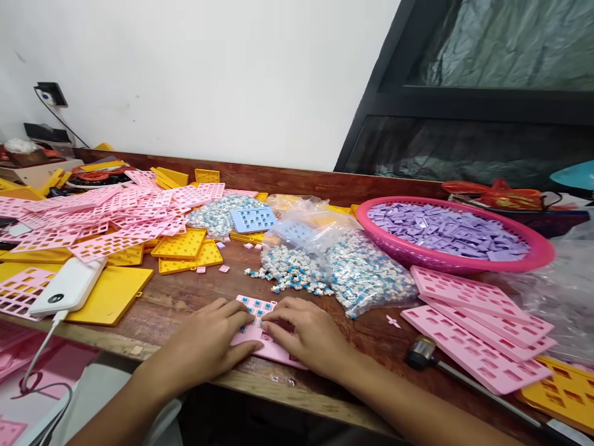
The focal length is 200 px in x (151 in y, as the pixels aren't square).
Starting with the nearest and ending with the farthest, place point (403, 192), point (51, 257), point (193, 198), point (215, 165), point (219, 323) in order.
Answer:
point (219, 323) → point (51, 257) → point (193, 198) → point (215, 165) → point (403, 192)

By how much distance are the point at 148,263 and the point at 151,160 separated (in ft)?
1.92

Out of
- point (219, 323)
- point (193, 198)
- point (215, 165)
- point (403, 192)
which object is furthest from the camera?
point (403, 192)

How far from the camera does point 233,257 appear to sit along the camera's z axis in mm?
462

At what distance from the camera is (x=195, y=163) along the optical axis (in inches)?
28.15

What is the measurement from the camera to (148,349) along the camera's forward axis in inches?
9.54

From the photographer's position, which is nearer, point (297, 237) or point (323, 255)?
point (323, 255)

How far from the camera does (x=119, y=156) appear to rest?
671 millimetres

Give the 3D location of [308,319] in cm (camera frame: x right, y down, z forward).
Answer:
(1.3, 16.9, 26.9)

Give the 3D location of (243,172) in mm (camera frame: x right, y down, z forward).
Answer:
(-201, -252, 719)

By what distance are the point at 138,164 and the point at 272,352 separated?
2.998ft

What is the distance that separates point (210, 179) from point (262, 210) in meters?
0.35

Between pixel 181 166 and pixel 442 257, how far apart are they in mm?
865

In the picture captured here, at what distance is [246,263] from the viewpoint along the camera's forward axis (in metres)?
0.46

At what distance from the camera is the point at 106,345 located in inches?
8.98

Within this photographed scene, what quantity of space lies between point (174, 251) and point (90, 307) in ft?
0.65

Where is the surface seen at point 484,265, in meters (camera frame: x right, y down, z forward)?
(0.344, 0.108, 0.472)

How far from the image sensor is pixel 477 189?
0.68m

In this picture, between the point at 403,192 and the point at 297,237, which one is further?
the point at 403,192

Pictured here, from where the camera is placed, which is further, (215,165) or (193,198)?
(215,165)

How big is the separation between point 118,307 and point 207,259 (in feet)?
0.66

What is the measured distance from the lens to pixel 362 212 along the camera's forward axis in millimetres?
566

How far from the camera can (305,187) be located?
2.497ft
